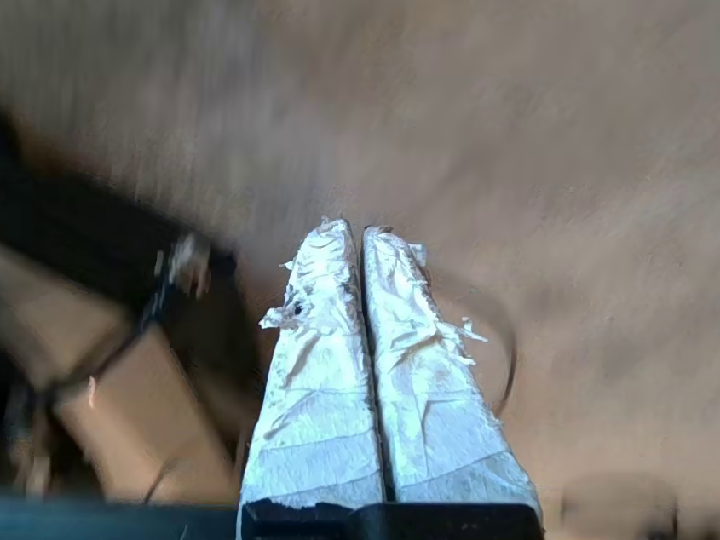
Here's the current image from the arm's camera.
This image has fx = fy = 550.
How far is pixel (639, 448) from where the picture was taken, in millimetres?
approximately 830 millimetres
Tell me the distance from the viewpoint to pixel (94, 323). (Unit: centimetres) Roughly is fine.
approximately 33 centimetres
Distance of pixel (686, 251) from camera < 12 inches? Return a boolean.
false
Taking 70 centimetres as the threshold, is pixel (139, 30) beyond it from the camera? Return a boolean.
false
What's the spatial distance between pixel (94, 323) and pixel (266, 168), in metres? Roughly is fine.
approximately 0.26 metres
